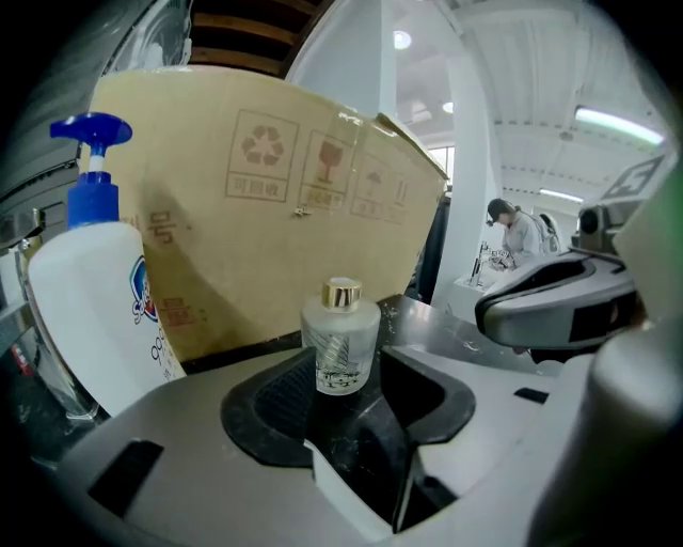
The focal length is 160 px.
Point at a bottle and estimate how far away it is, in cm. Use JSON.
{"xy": [339, 324], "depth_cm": 10.7}
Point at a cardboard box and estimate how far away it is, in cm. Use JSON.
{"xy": [257, 188], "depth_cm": 11.1}
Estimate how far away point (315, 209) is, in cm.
14.9
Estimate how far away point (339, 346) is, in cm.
10.5
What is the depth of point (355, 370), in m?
0.11
